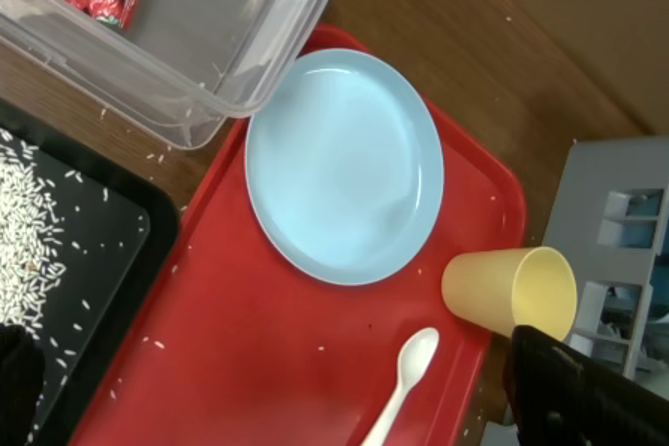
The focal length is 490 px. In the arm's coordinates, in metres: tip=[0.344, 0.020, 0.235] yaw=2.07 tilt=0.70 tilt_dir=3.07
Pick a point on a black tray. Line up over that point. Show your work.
Black tray: at (111, 274)
Going straight down, the gripper lands at: (113, 270)
Error right in the image ≈ -0.001 m
Error up in the image ≈ -0.003 m
Image right, in the arm's axes = (cos(yaw), sin(yaw)) = (cos(2.07), sin(2.07)) = (-0.479, 0.878)
Image up, in the arm's axes = (-sin(yaw), cos(yaw)) = (-0.878, -0.479)
Move = error right × image right + error up × image up = -0.001 × (-0.479, 0.878) + (-0.003) × (-0.878, -0.479) = (0.003, 0.001) m
New position = tip + move = (0.344, 0.020) + (0.003, 0.001) = (0.347, 0.021) m
Length of the move = √(0.003² + 0.001²) = 0.003 m
Lined up before moving (within 0.02 m)? 0.003 < 0.02, so yes
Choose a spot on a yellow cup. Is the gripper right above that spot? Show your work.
Yellow cup: at (509, 285)
Going straight down, the gripper lands at: (113, 270)
Error right in the image ≈ 0.272 m
Error up in the image ≈ -0.011 m
Image right, in the arm's axes = (cos(yaw), sin(yaw)) = (cos(2.07), sin(2.07)) = (-0.479, 0.878)
Image up, in the arm's axes = (-sin(yaw), cos(yaw)) = (-0.878, -0.479)
Move = error right × image right + error up × image up = 0.272 × (-0.479, 0.878) + (-0.011) × (-0.878, -0.479) = (-0.121, 0.244) m
New position = tip + move = (0.344, 0.020) + (-0.121, 0.244) = (0.223, 0.264) m
Length of the move = √((-0.121)² + 0.244²) = 0.272 m
Lined up (within 0.02 m)? 0.272 ≥ 0.02, so no
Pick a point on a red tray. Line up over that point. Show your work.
Red tray: at (253, 365)
Going straight down, the gripper lands at: (113, 270)
Error right in the image ≈ 0.100 m
Error up in the image ≈ -0.071 m
Image right, in the arm's axes = (cos(yaw), sin(yaw)) = (cos(2.07), sin(2.07)) = (-0.479, 0.878)
Image up, in the arm's axes = (-sin(yaw), cos(yaw)) = (-0.878, -0.479)
Move = error right × image right + error up × image up = 0.100 × (-0.479, 0.878) + (-0.071) × (-0.878, -0.479) = (0.014, 0.122) m
New position = tip + move = (0.344, 0.020) + (0.014, 0.122) = (0.358, 0.142) m
Length of the move = √(0.014² + 0.122²) = 0.123 m
Lined up before moving (within 0.02 m)? 0.123 ≥ 0.02, so no
